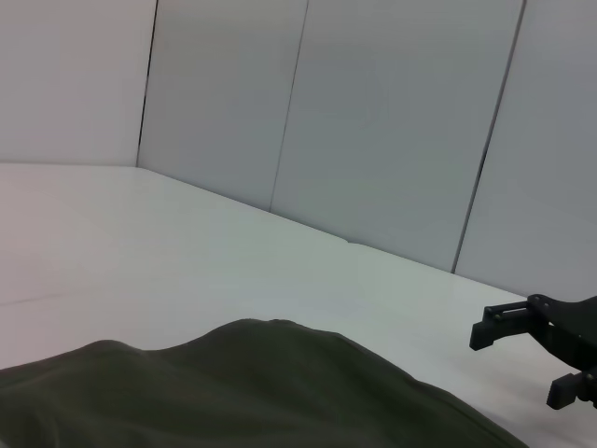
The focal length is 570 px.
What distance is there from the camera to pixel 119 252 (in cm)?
66.6

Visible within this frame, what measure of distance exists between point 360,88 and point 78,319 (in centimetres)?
63.3

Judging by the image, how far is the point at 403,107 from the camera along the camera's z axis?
90.6 centimetres

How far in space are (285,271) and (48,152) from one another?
619 millimetres

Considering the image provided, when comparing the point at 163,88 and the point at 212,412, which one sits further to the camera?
the point at 163,88

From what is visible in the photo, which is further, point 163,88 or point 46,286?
point 163,88

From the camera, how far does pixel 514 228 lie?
0.828m

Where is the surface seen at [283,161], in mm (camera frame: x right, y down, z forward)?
(-17, -121, 1044)

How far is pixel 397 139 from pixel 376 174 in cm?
6.6

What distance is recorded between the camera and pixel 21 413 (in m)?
0.332

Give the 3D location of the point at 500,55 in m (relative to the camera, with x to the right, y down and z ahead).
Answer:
(0.298, -0.246, 0.821)

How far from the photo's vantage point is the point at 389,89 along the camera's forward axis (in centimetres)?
91.7

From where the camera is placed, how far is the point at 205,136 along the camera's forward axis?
1.143m

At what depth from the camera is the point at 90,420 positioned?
0.341 m

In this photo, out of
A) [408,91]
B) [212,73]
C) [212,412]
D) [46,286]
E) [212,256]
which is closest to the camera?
[212,412]

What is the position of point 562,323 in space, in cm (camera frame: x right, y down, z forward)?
(20.6, 7.3, 43.8)

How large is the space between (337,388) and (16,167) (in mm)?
839

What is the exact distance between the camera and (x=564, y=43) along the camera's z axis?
77.5cm

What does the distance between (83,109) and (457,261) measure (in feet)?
2.494

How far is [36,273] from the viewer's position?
0.558m

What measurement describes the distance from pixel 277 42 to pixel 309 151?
0.208 meters

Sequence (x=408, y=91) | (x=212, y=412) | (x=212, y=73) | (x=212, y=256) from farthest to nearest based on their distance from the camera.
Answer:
(x=212, y=73) → (x=408, y=91) → (x=212, y=256) → (x=212, y=412)

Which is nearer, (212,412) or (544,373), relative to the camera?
(212,412)
